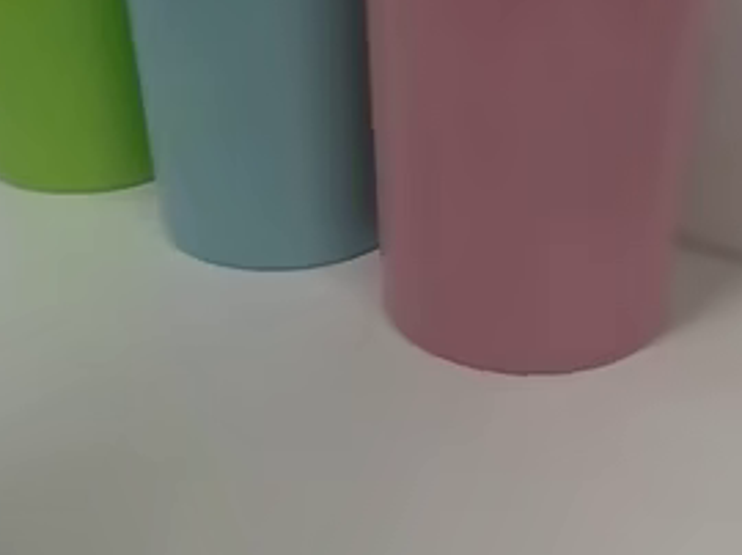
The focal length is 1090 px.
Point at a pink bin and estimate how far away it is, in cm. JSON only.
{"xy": [534, 45], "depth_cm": 43.5}
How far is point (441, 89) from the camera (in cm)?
46.0
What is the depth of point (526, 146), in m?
0.460
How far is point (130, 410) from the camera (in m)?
0.499
